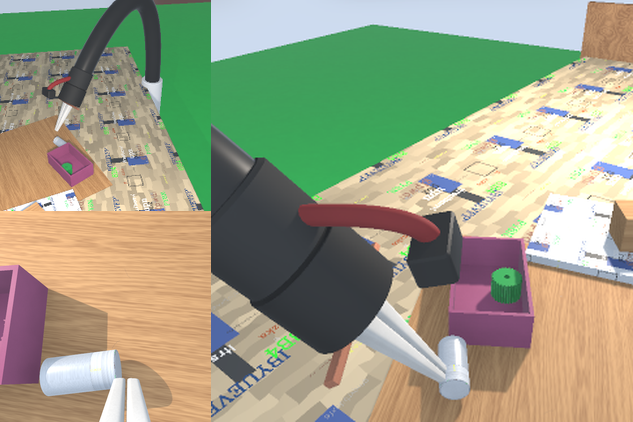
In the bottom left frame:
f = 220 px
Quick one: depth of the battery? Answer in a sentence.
The camera sees the battery at a depth of 13.9 cm.
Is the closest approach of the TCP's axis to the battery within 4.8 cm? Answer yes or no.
Yes.
